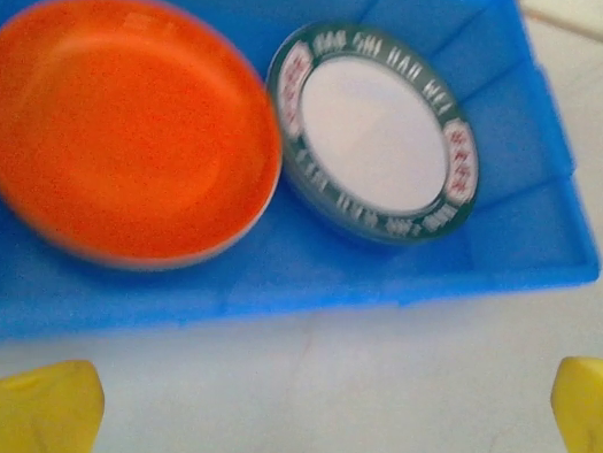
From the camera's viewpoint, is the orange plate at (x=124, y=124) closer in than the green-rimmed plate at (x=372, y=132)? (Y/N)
Y
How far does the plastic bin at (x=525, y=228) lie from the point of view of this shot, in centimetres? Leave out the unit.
32.3
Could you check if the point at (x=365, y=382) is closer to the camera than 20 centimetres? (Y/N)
N
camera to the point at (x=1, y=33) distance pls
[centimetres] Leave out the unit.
20.9
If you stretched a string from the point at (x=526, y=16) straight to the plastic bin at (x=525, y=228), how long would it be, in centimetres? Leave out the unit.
38.4
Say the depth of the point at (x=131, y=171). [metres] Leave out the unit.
0.239
